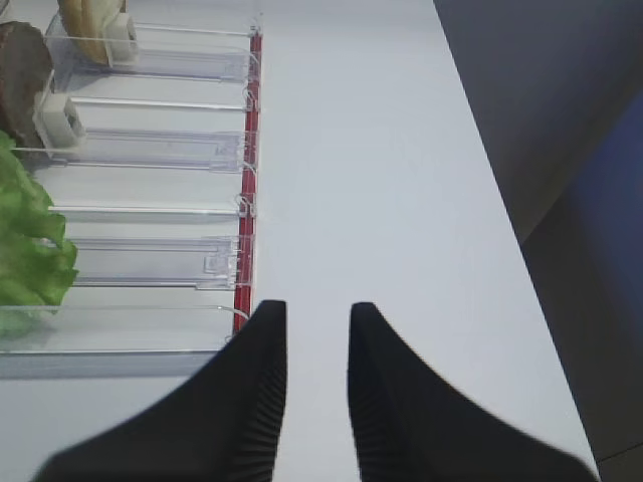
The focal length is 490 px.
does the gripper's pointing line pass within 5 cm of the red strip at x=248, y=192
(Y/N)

N.

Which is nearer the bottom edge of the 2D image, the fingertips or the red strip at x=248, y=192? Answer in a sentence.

The fingertips are nearer the bottom of the 2D image than the red strip at x=248, y=192.

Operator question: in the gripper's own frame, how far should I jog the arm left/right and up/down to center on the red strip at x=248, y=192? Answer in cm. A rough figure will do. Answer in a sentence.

Aligning the claw with the red strip at x=248, y=192 in the tool frame takes 6 cm to the left and 5 cm down.

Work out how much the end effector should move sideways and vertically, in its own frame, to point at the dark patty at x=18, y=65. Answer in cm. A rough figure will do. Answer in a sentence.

In gripper coordinates, pointing the fingers straight at the dark patty at x=18, y=65 calls for a shift of 19 cm to the left and 5 cm up.

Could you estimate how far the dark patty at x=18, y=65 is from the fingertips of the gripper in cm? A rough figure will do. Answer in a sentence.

The dark patty at x=18, y=65 lies roughly 30 cm from the fingertips.

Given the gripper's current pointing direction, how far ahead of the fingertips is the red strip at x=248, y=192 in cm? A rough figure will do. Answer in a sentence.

Moving straight along its axis, the tool tip reaches the level of the red strip at x=248, y=192 after 25 cm.

